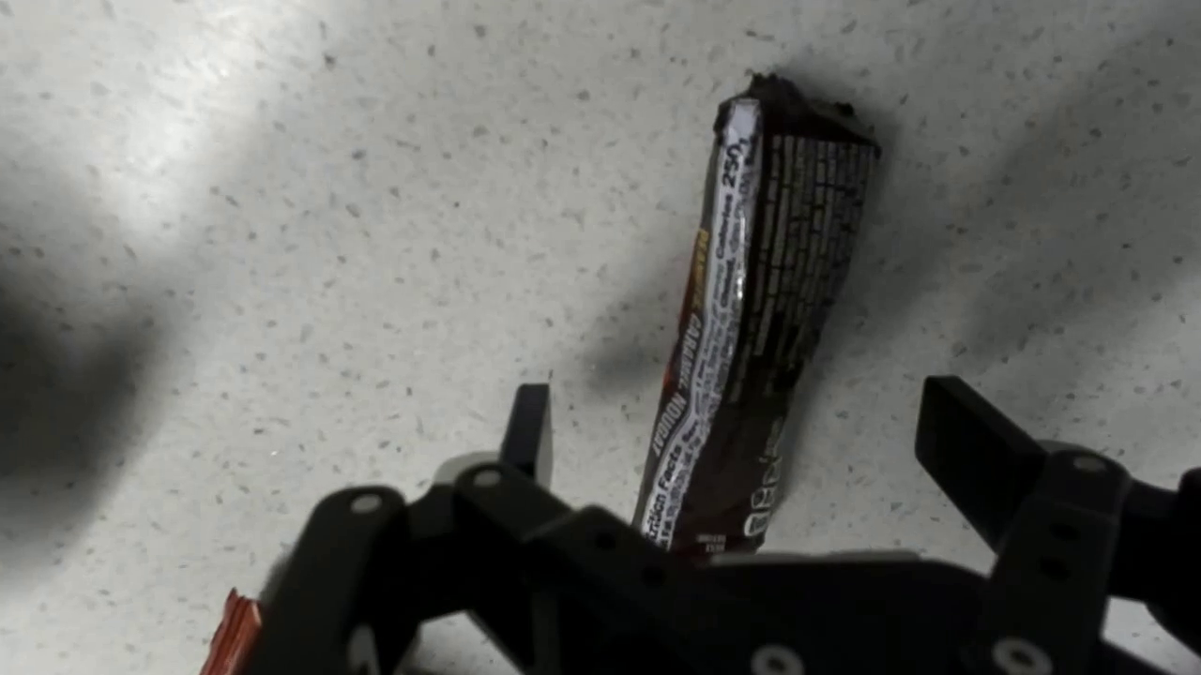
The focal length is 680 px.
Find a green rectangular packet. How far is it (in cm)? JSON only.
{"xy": [764, 309], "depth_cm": 14.6}
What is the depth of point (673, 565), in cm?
8.4
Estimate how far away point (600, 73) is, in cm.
15.2
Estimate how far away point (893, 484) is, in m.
0.20
